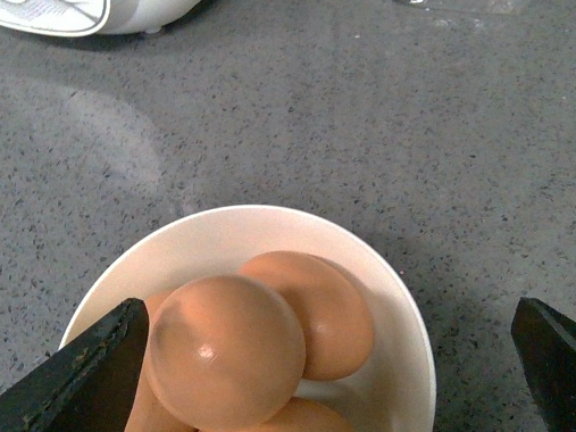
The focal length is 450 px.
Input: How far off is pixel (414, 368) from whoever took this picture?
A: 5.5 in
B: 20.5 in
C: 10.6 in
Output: A
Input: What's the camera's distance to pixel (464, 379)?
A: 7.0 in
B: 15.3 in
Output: A
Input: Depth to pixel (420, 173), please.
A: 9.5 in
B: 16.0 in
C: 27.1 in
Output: A
